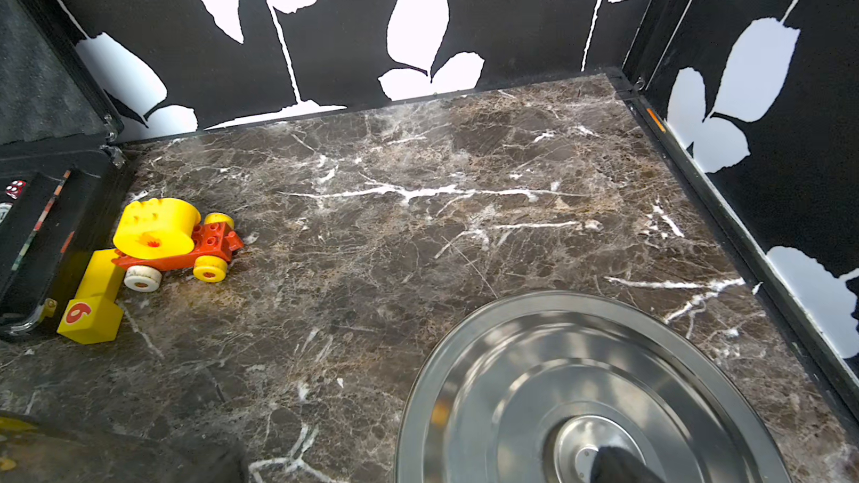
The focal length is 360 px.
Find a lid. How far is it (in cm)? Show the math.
Position in the image: (559, 375)
Opposite edges: (401, 429), (765, 429)
Size in pixels = 765 − 401 = 364 px
Actual size ≈ 26.2 cm
Distance from the camera = focal length × actual size ÷ size in pixels = 360 × 26.2 ÷ 364 = 25.9 cm
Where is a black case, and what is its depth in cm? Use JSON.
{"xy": [12, 111], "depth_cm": 38.1}
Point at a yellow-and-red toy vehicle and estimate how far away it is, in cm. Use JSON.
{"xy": [161, 238], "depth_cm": 30.9}
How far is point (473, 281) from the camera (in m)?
0.332
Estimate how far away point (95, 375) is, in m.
0.307
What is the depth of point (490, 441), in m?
0.252
